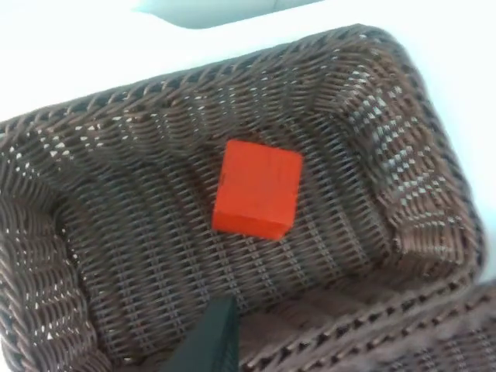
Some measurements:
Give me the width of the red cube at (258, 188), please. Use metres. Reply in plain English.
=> The width across the red cube at (258, 188) works out to 0.049 metres.
